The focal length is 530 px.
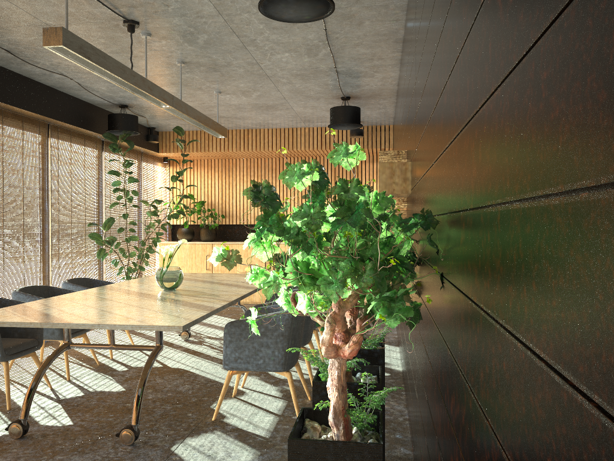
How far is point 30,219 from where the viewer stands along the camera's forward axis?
7.14 meters

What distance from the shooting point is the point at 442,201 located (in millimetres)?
1916

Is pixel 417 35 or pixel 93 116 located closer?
pixel 417 35

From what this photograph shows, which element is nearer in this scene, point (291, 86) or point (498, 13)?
point (498, 13)

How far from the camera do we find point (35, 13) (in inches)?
185

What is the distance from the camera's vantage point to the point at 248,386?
5357mm

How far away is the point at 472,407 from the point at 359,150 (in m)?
1.05

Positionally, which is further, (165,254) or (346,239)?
(165,254)

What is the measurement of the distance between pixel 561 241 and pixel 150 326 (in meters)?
3.41

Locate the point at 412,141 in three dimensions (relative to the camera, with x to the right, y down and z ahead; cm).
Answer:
(76, -63, 382)

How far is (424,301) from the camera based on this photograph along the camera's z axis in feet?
9.00

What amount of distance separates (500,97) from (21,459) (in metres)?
4.02

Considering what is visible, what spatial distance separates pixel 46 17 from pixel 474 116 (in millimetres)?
4779

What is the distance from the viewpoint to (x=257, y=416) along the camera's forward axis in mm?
4499

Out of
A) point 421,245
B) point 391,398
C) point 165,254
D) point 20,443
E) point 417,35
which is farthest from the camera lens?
point 165,254

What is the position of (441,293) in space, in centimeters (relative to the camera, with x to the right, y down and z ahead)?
(49, 23, 196)

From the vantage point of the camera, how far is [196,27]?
505cm

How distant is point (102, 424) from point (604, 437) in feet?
14.8

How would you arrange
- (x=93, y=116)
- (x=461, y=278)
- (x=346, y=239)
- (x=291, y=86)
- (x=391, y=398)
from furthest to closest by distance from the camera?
(x=93, y=116), (x=291, y=86), (x=391, y=398), (x=346, y=239), (x=461, y=278)

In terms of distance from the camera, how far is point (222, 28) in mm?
5068

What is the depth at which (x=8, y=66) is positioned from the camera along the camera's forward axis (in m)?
6.25

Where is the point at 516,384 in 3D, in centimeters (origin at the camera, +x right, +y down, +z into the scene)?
(34, 25, 86)

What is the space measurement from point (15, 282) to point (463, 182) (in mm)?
6889
